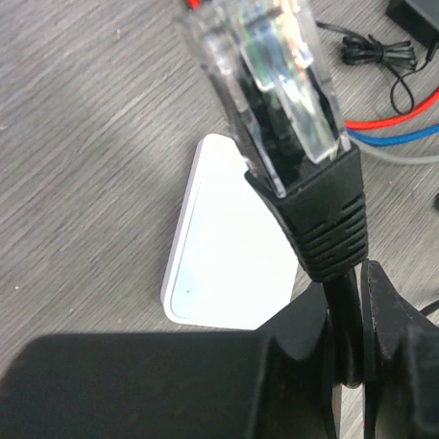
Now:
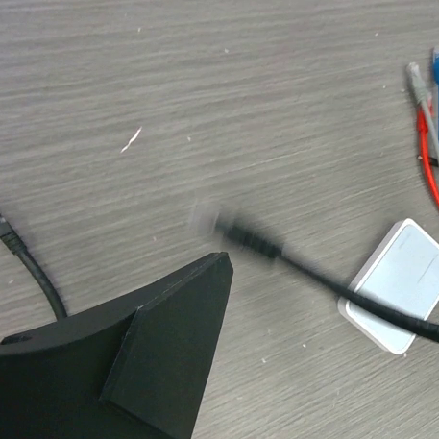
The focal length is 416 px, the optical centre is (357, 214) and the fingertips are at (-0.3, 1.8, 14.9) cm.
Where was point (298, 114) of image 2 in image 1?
out of view
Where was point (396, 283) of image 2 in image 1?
[231, 243]
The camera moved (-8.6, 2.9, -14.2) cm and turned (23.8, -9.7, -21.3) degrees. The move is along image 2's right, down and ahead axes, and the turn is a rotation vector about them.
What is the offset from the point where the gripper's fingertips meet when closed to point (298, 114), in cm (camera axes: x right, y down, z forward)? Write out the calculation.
Same point in image 1: out of view, so can't triangulate
Estimated depth ≈ 37.9 cm
Right of the camera = (x - centre x) * depth / focal length = (298 - 357) * 37.9 / 416 = -5.4 cm
Down from the camera = (y - centre y) * depth / focal length = (114 - 214) * 37.9 / 416 = -9.1 cm
Offset = (right, down, depth) - fingertips = (-5.4, -9.1, 37.9) - (-0.3, 1.8, 14.9) = (-5.1, -10.9, 23.0) cm
Would the fingertips close on that exact spot? no
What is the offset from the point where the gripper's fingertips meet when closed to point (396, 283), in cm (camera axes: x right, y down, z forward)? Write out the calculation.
Same point in image 1: (231, 243)
Lens distortion: small
Corrected for the turn = (231, 243) rotated by (-23.8, 9.7, 21.3) degrees = (260, 383)
Disparity in x = 260 - 396 = -136 px
Pixels from centre = 260 - 357 = -97 px
Depth = (focal length * move right - pixels from centre * move ahead) / disparity = (416 * (-8.6) - (-97) * (-14.2)) / (-136) = (-3577.6 - 1377.4) / (-136) = -4955 / (-136) = 36.4 cm
Right of the camera = (x - centre x) * depth / focal length = (396 - 357) * 36.4 / 416 = 3.4 cm
Down from the camera = (y - centre y) * depth / focal length = (283 - 214) * 36.4 / 416 = 6.0 cm
Offset = (right, down, depth) - fingertips = (3.4, 6.0, 36.4) - (-0.3, 1.8, 14.9) = (3.7, 4.2, 21.5) cm
Would the fingertips close on that exact spot? no
